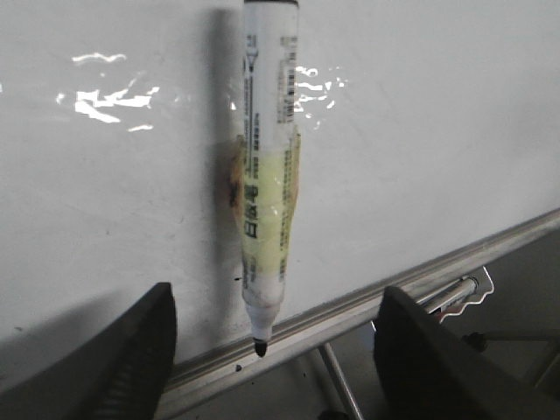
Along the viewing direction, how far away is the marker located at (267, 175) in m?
0.128
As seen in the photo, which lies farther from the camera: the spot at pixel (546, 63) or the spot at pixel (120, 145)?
spot at pixel (546, 63)
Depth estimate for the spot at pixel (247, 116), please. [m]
0.123
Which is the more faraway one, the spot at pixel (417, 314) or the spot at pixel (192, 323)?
spot at pixel (192, 323)
